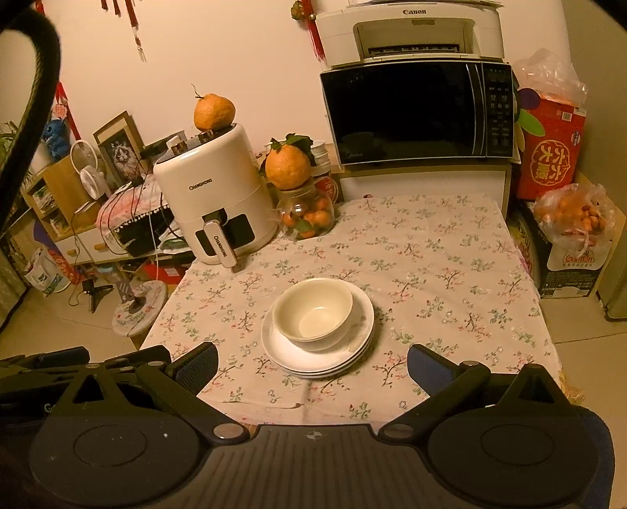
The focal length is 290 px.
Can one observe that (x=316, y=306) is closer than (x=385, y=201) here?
Yes

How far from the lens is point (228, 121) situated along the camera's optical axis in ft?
1.793

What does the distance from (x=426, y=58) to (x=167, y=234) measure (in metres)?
0.988

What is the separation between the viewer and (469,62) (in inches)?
15.75

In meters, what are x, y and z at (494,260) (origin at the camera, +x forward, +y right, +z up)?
(0.461, 0.328, 0.028)

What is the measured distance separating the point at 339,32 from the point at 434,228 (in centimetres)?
45.3

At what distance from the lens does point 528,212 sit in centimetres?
67.2

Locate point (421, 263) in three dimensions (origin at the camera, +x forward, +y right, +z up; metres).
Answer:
(0.503, 0.192, 0.022)

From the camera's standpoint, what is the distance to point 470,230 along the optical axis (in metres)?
0.540

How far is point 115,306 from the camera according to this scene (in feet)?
3.813

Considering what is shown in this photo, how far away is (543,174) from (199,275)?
982 mm

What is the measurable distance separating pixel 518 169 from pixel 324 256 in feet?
2.093

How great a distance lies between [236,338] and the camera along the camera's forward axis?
1.549 ft

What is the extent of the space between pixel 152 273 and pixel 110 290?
443 mm

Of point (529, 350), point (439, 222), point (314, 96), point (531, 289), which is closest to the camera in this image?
point (529, 350)

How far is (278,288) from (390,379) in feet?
0.879

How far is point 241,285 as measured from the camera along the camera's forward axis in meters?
0.568

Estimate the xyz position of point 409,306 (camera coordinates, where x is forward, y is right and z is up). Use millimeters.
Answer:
(436, 147, -48)

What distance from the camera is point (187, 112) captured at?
0.880m

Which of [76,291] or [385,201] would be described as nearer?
[385,201]

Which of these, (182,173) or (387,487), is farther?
(182,173)

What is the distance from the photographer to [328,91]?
1.699 feet

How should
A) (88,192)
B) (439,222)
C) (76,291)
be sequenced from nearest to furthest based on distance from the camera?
(439,222) < (88,192) < (76,291)
